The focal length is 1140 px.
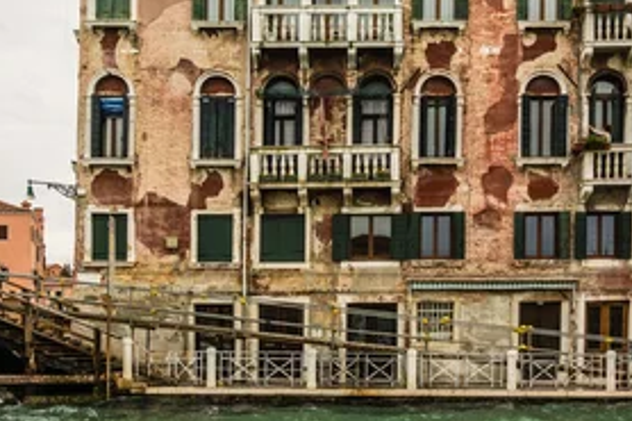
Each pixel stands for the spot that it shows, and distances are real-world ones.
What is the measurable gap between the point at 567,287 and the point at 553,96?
4.54 metres

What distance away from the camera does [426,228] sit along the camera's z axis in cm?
2745

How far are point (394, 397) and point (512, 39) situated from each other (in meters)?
9.55

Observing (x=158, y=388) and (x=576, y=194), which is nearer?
(x=158, y=388)

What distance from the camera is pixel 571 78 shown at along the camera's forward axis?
27.3 metres

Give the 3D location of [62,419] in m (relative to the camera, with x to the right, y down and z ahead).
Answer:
(-4.62, 3.81, 20.79)

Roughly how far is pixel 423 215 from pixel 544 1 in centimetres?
592

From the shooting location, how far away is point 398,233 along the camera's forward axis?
27.3 m

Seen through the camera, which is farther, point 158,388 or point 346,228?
point 346,228

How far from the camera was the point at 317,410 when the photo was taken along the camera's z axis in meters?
22.1

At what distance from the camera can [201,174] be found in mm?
27268

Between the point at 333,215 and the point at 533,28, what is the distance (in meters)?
6.54

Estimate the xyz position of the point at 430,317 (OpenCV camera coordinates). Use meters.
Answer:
(2.71, 2.52, 27.22)

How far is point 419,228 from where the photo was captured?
27.4 m

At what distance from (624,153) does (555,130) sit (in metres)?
1.66

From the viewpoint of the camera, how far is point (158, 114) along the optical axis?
27289 mm

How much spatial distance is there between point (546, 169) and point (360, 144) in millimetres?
4468

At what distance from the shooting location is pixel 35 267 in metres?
71.9

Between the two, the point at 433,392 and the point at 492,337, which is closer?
the point at 433,392

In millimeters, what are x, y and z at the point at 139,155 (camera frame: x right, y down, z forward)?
(-4227, -1310, 27202)

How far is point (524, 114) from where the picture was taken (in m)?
27.4
